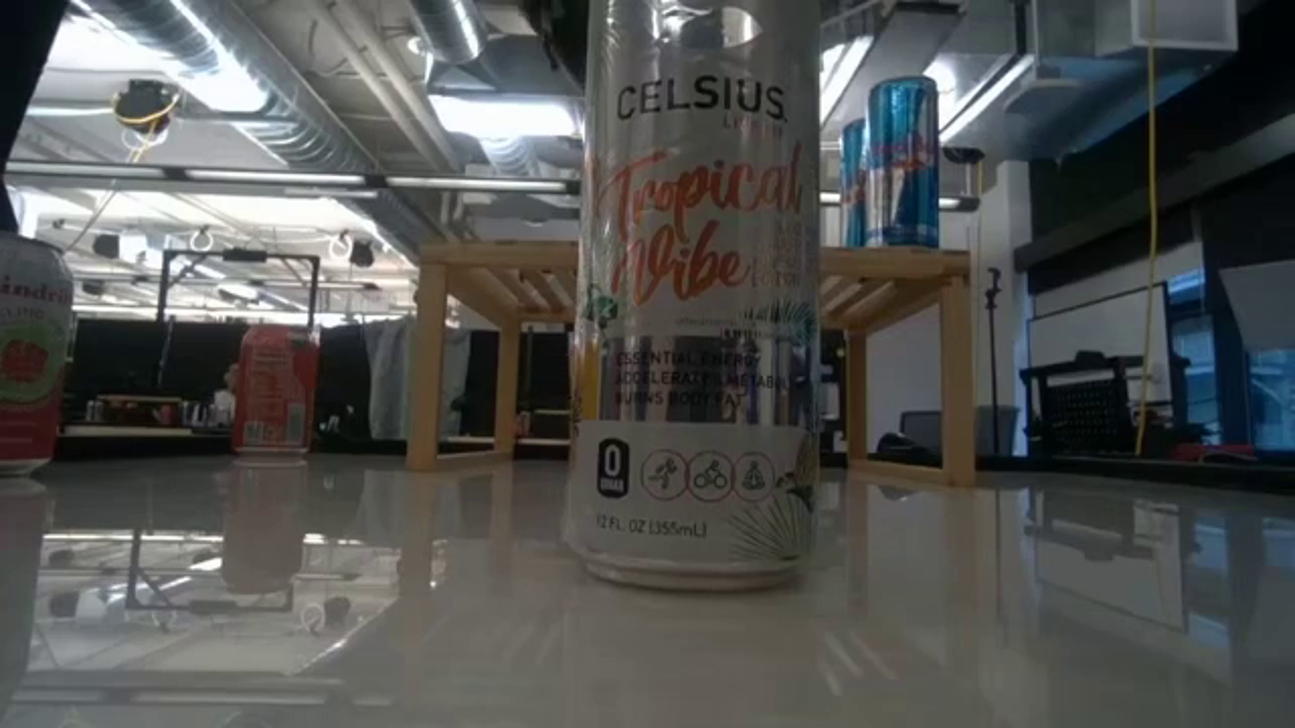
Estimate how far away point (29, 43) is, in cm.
39.4
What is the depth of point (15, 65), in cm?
39.0
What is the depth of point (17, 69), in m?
0.391
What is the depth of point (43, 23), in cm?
39.9
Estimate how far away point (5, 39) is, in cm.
38.1
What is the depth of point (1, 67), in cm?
38.3
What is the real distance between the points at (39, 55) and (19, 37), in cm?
1.4
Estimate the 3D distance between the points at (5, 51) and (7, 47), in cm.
0.3
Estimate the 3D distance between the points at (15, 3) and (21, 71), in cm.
3.7
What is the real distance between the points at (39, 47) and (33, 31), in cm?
0.9
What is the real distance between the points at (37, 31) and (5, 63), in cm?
2.9
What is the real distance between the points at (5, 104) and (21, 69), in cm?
2.3
